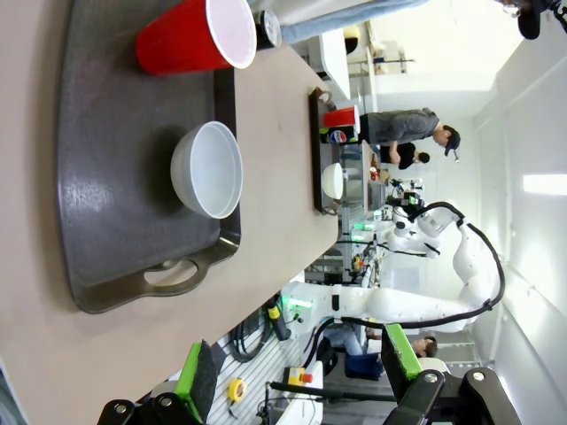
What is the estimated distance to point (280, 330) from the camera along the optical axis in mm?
970

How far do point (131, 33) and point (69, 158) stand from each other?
15.7 cm

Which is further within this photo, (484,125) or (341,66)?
(484,125)

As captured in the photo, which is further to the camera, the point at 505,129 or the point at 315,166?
the point at 505,129

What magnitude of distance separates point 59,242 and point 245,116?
39.2 centimetres

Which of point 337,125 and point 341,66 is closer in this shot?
point 337,125

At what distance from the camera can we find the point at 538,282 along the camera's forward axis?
2346 mm

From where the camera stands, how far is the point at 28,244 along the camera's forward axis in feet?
0.634

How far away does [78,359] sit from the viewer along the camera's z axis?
0.228 metres

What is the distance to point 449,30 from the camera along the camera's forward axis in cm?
333.8

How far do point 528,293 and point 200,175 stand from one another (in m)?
3.461

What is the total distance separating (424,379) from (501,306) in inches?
166.88

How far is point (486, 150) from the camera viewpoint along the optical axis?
3865 mm

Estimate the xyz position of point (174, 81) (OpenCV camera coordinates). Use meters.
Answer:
(-0.134, -0.166, 0.355)

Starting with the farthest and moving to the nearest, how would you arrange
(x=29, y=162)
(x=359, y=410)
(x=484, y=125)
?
1. (x=484, y=125)
2. (x=359, y=410)
3. (x=29, y=162)

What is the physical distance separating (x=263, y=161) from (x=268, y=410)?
726 millimetres

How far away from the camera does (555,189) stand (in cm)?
206.7

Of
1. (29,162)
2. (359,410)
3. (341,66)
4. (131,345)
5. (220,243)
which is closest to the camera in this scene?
(29,162)

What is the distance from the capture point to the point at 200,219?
1.373ft

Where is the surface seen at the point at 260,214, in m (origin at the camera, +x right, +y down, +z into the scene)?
(-0.042, -0.005, 0.600)

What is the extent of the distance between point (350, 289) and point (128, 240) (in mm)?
917

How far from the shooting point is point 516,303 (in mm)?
2776

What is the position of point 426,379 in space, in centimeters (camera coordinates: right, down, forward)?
(4.6, 5.2, 8.8)
